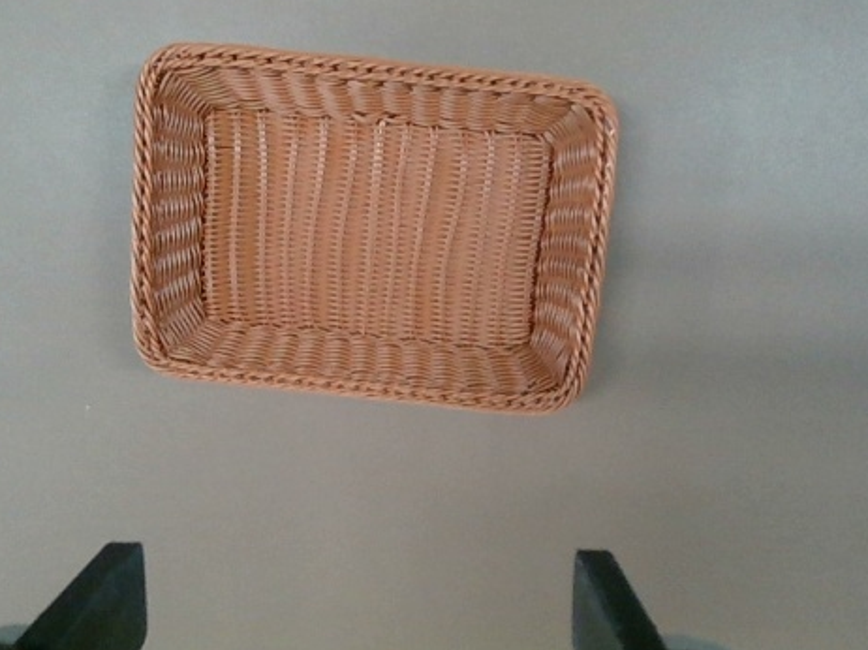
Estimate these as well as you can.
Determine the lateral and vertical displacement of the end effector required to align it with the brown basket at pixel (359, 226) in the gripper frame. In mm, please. Left by 28 mm and up by 95 mm.
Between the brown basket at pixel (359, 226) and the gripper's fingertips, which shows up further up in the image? The brown basket at pixel (359, 226).
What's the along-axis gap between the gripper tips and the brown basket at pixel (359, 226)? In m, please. 0.433 m.
